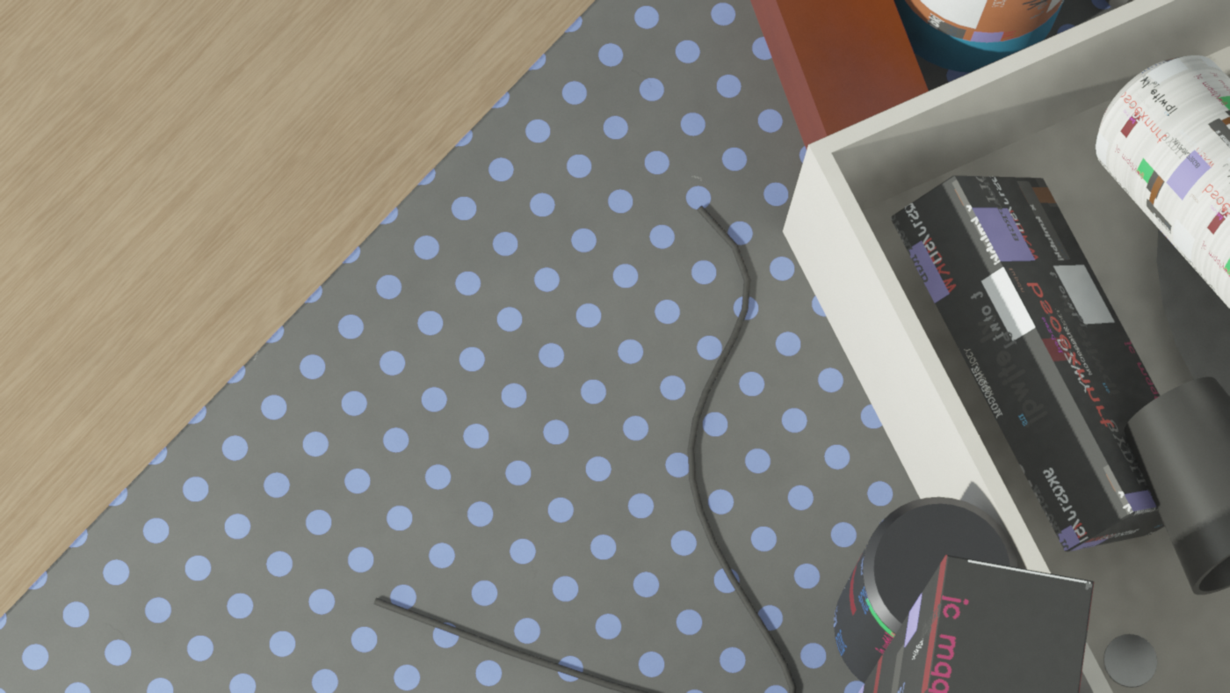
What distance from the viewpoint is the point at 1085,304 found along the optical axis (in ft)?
4.96

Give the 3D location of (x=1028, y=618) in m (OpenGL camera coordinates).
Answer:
(0.150, -0.099, -1.208)

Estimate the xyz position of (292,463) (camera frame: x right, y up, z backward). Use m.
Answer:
(-0.148, -0.053, -1.525)

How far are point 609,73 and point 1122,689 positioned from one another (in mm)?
376

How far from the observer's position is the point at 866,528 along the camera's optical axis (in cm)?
152.8

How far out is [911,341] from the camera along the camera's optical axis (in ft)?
4.69

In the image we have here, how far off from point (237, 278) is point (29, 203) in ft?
0.55

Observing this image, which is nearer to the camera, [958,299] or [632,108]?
[958,299]

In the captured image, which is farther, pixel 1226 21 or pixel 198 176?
pixel 198 176

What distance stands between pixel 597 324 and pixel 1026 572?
0.38m

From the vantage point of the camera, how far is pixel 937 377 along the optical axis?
1.43m

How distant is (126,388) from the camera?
8.065 ft

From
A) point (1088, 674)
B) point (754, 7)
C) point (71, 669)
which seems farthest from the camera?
point (754, 7)

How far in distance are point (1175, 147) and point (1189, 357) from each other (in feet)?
0.45

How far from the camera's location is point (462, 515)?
1521mm

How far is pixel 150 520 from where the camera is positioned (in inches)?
59.61

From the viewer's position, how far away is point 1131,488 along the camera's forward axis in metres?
1.44
